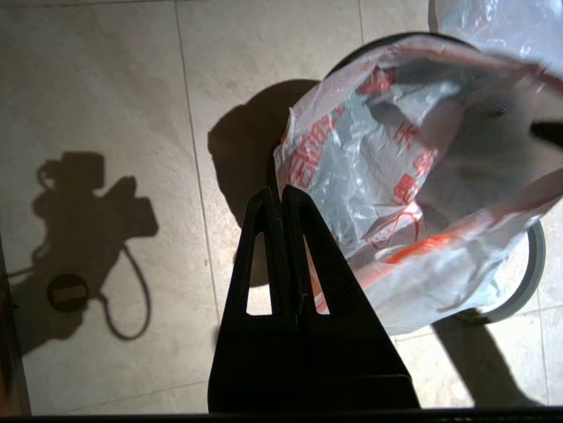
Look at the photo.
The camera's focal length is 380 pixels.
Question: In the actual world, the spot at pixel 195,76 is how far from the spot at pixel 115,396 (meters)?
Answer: 0.51 meters or so.

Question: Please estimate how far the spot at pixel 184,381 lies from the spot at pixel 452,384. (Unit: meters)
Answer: Roughly 0.49 meters.

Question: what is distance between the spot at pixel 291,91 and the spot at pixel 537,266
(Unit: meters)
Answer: Around 0.57 meters.

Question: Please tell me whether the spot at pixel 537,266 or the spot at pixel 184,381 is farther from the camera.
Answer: I think the spot at pixel 537,266.

